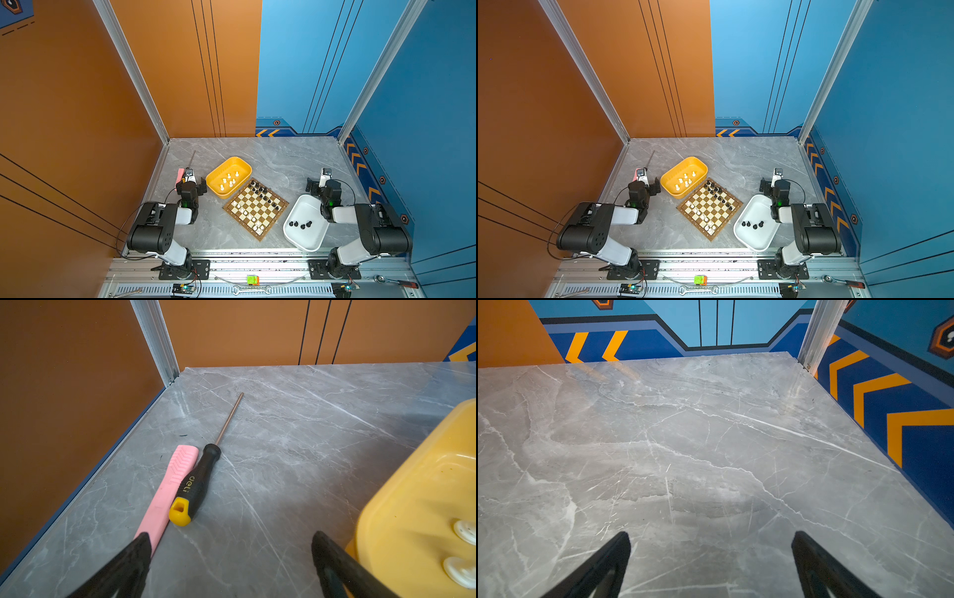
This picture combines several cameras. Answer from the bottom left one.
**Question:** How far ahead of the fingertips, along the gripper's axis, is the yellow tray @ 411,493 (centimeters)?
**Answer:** About 6.5 cm.

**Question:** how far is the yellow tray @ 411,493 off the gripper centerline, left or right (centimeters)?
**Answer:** 18.0 cm to the right.

